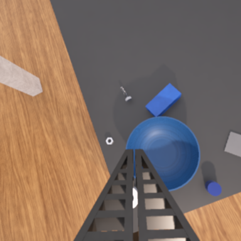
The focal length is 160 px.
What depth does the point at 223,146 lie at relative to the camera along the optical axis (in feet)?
1.34

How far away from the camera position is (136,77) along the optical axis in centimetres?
51.6

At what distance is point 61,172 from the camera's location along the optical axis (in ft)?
5.12

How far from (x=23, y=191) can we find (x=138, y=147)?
1.63 m

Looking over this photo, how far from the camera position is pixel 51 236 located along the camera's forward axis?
1472mm

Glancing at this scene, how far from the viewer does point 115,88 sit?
529mm

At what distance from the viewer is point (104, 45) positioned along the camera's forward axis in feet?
1.88

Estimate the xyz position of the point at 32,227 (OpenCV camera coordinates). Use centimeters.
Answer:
(-76.8, 95.0, 153.5)

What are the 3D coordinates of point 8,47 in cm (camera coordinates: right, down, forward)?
(-131.6, -86.2, 206.9)

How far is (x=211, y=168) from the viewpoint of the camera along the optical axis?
0.41 m

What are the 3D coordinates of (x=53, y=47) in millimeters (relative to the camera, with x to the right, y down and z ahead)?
(-733, -804, 1882)

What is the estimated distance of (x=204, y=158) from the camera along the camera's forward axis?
1.364ft

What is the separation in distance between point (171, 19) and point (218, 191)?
0.53 metres

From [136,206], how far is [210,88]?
0.39 m

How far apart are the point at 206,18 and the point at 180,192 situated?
0.53 meters

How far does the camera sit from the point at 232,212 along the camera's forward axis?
1.11m

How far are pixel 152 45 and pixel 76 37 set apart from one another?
0.928 ft

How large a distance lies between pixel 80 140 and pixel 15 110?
2.775 feet
